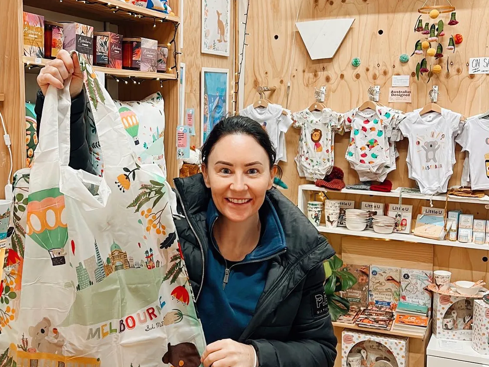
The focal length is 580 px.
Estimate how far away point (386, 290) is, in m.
3.54
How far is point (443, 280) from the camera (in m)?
3.27
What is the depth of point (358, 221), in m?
3.46
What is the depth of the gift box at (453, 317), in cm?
325.2
